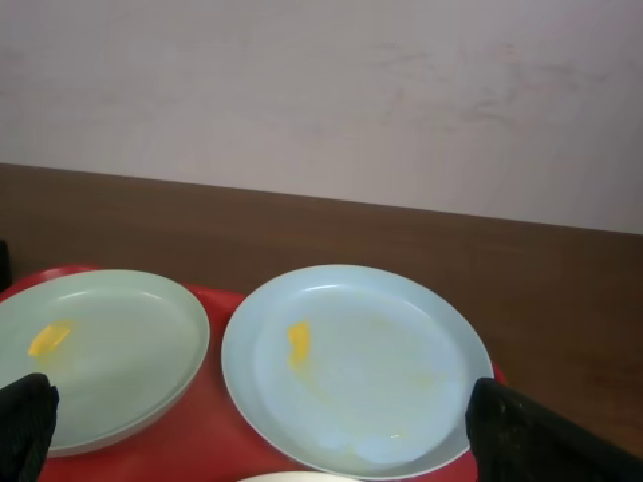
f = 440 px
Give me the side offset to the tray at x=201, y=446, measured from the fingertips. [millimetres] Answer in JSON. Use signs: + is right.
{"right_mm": -36}
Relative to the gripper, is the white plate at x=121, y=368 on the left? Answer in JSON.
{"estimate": true}
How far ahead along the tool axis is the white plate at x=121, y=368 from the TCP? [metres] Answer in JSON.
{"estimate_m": 0.183}
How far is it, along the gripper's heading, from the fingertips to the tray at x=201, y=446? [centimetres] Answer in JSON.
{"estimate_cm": 12.1}
